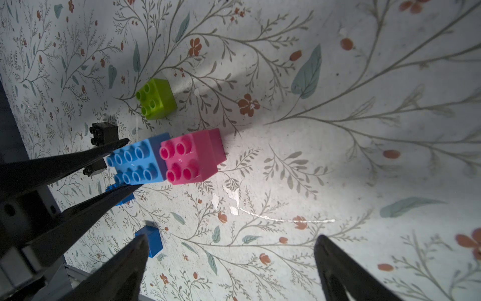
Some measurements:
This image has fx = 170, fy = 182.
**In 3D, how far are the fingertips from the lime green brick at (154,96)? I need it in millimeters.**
152 mm

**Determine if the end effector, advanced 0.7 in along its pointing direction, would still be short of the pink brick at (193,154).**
yes

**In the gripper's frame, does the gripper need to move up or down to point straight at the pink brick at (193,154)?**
up

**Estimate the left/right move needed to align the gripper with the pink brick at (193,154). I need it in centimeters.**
left 2.9 cm

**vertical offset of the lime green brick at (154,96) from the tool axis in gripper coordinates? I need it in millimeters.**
up 54 mm

